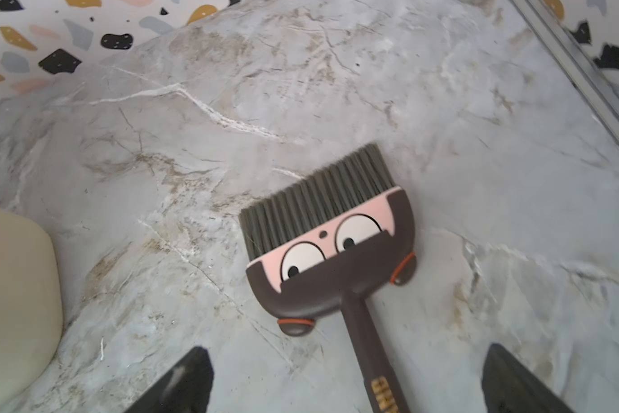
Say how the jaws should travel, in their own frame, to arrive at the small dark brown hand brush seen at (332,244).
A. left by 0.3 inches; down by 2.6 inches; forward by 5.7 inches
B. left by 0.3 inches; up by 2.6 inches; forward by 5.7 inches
A
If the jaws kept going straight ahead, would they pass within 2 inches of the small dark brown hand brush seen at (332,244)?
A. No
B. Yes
A
